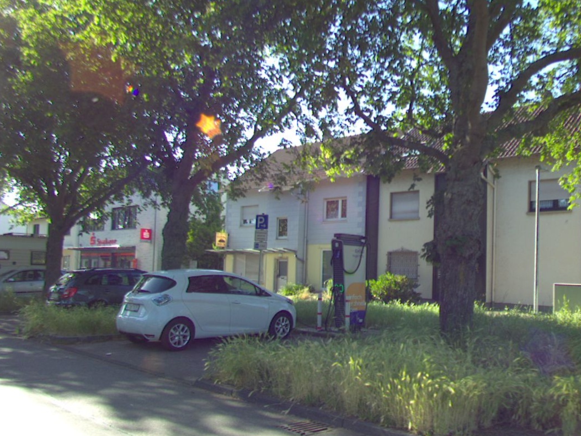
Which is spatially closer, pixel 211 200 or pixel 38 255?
pixel 211 200

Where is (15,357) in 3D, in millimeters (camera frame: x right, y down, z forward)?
(-4668, 2353, 10097)

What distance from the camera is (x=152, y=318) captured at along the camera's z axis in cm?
1075

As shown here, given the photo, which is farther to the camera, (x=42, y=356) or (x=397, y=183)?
(x=397, y=183)

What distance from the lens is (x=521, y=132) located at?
9244 millimetres

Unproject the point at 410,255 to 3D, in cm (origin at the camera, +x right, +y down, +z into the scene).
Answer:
(594, 182, 2665)

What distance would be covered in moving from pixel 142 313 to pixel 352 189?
2018 cm

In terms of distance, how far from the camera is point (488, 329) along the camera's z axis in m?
8.05

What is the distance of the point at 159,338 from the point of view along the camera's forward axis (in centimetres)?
1083

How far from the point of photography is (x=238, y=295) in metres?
11.9

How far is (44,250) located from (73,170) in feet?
20.1

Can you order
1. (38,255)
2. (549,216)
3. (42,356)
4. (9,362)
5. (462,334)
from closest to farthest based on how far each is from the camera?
(462,334) → (9,362) → (42,356) → (549,216) → (38,255)

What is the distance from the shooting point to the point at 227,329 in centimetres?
1165

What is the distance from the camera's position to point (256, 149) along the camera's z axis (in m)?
14.5

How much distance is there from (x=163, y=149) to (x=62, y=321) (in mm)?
4311

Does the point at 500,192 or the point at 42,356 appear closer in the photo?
the point at 42,356

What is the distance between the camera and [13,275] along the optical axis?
73.8 ft

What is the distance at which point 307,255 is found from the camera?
31742 millimetres

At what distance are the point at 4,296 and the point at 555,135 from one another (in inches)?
731

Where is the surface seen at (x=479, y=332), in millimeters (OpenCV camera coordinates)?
(2740, 1613, 7630)

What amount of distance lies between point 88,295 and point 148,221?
96.0 ft

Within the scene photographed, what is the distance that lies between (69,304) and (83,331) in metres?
3.64

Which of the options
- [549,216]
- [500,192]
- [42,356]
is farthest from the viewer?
[500,192]
